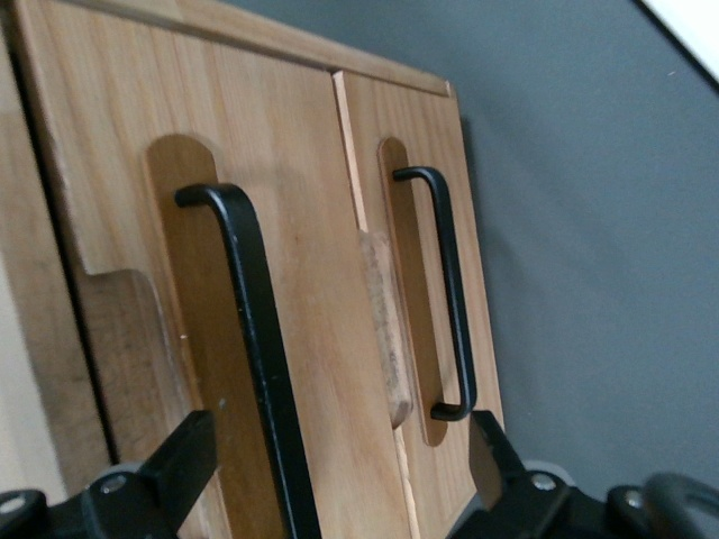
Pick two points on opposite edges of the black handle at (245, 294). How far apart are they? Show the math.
True size ≈ 11.5 cm
Edges: (208, 185), (312, 490)
Size in pixels = √((312 − 208)² + (490 − 185)²) = 322 px
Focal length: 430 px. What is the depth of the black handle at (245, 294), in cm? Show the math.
Depth = focal length × true size ÷ size in pixels = 430 × 11.5 ÷ 322 = 15.4 cm
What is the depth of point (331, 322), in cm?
22.1
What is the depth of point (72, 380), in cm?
13.1
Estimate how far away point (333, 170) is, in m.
0.23
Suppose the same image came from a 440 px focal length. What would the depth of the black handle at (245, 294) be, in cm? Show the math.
Depth = focal length × true size ÷ size in pixels = 440 × 11.5 ÷ 322 = 15.7 cm
